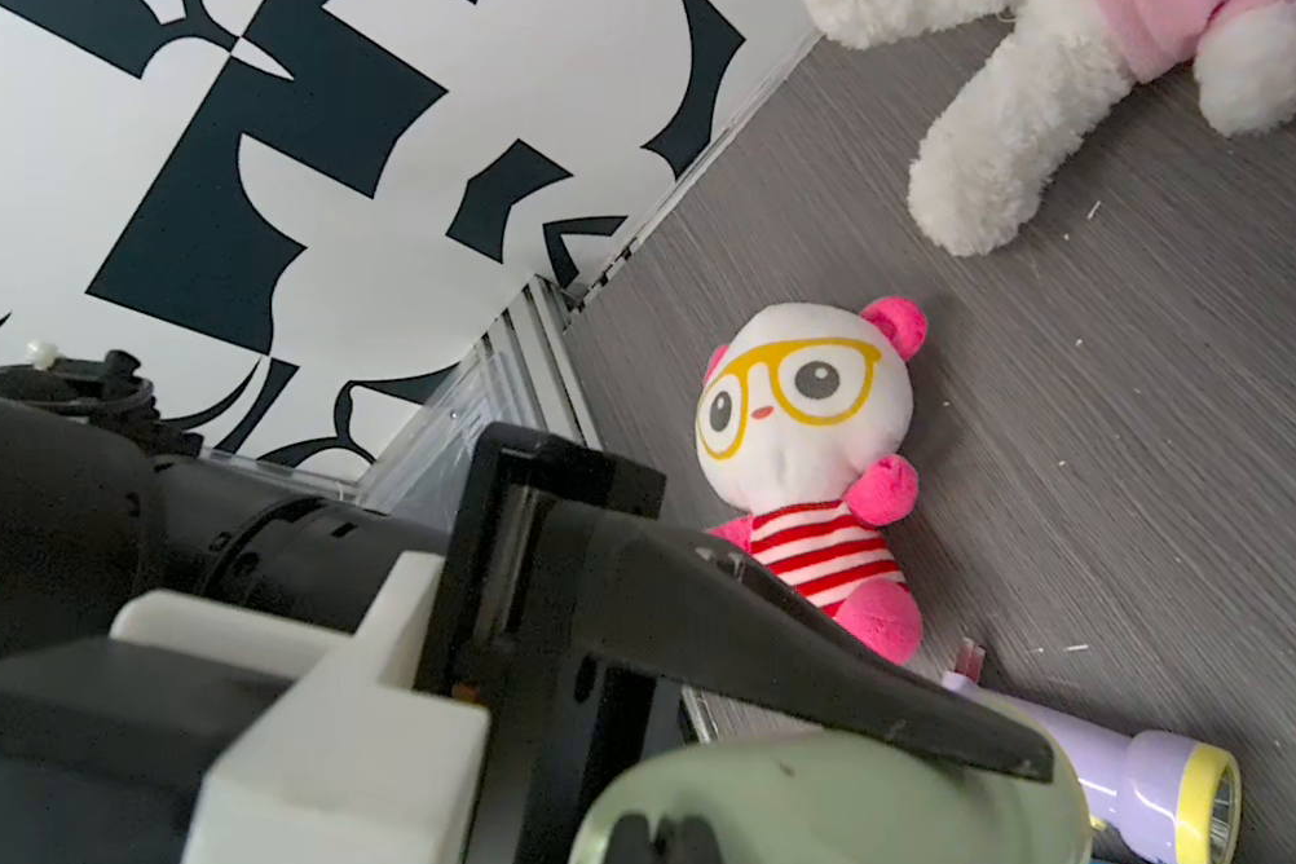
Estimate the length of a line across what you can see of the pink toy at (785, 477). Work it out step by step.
Real size ≈ 11.5 cm
Edges: (707, 476), (916, 480)
Apparent size = √((916 - 707)² + (480 - 476)²) = 209 px
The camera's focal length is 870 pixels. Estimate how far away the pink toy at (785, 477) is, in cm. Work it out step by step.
Depth = focal length · real size / apparent size = 870 · 11.5 / 209 = 47.9 cm
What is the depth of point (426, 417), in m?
0.821
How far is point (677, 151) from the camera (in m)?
0.727
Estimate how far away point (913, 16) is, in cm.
44.1
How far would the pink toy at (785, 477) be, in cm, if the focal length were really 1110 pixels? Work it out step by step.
Depth = focal length · real size / apparent size = 1110 · 11.5 / 209 = 61.1 cm
